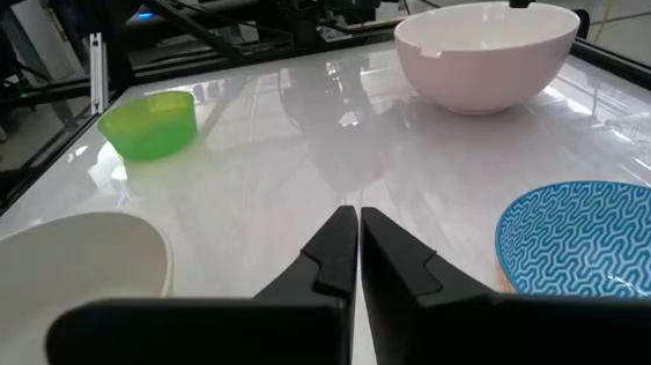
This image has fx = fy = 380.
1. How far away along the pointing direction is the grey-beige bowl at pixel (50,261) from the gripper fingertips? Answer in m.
0.126 metres.
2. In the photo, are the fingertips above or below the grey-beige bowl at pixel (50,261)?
Above.
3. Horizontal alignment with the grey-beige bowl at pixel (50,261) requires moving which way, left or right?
Left.
